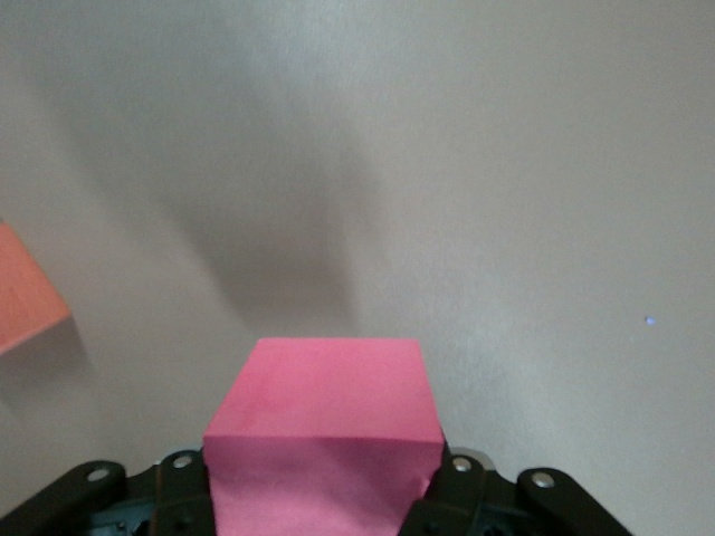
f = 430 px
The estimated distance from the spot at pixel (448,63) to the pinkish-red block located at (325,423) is 187 mm.
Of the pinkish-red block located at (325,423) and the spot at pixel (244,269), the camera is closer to the pinkish-red block located at (325,423).
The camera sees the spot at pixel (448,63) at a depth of 218 mm.
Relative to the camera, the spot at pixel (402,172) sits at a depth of 230 mm.
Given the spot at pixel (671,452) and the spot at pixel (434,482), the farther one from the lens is the spot at pixel (671,452).
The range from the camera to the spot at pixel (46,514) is 91 mm.
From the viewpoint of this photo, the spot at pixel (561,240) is 239 mm away.
